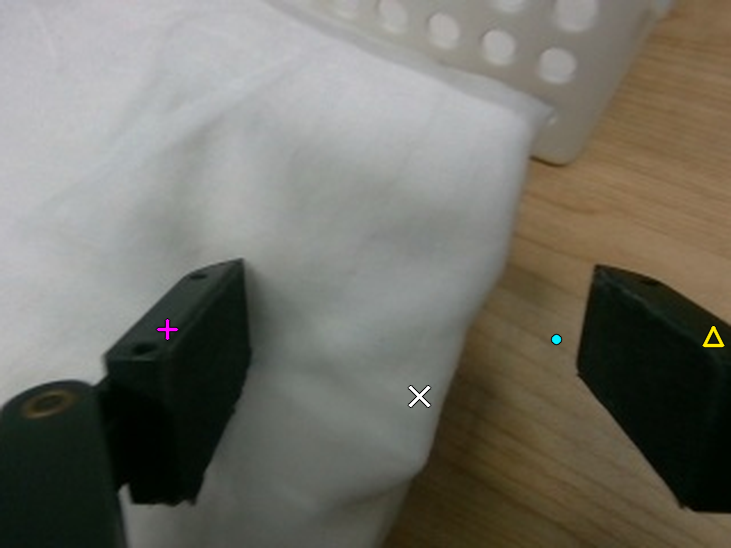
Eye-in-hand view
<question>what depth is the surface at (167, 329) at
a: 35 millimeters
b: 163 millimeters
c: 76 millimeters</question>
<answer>c: 76 millimeters</answer>
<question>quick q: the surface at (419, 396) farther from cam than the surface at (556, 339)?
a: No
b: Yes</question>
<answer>a: No</answer>
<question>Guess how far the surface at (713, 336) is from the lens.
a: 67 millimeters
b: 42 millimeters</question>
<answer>a: 67 millimeters</answer>
